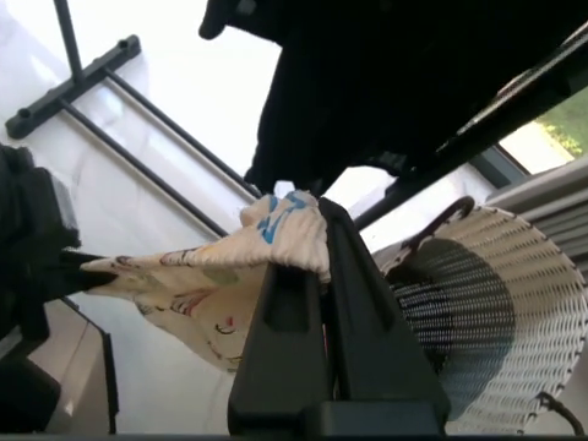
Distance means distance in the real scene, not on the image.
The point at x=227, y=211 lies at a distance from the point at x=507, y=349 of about 68.7 centimetres.
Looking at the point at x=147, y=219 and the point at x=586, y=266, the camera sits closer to the point at x=147, y=219.
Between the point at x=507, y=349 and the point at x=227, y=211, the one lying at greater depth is the point at x=227, y=211.
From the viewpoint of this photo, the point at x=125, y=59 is 103.1 centimetres away.
